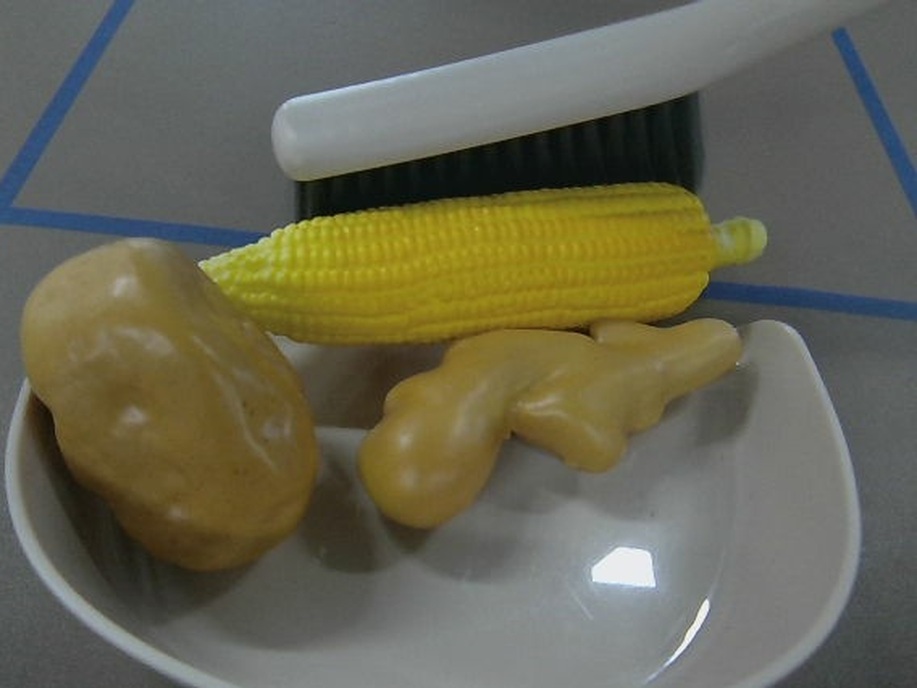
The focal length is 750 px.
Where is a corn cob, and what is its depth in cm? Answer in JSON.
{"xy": [438, 270], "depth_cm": 22.3}
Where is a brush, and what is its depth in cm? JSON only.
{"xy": [596, 105], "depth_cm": 21.3}
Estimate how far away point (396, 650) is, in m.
0.210
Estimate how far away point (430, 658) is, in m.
0.209
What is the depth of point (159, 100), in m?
0.355
